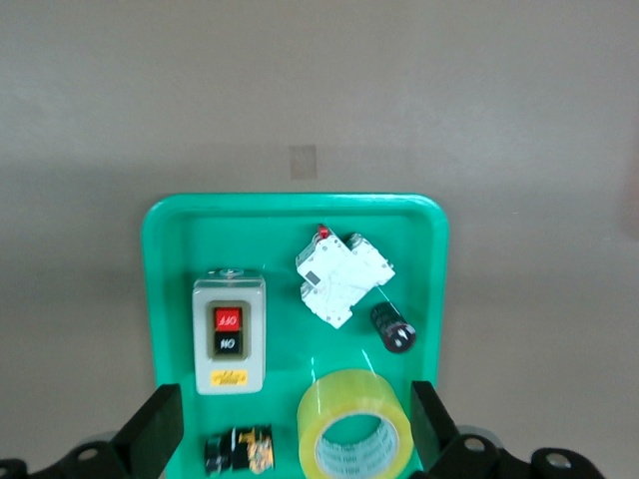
(1) A scan reads the image's pixels row by row starting from the bottom. Which does it reach first, the white breaker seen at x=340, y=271 or the tape?
Solution: The tape.
(2) If you pull the green tray seen at x=194, y=234 toward the centre of the photo, on which side of it are you, left or right?
Solution: Right.
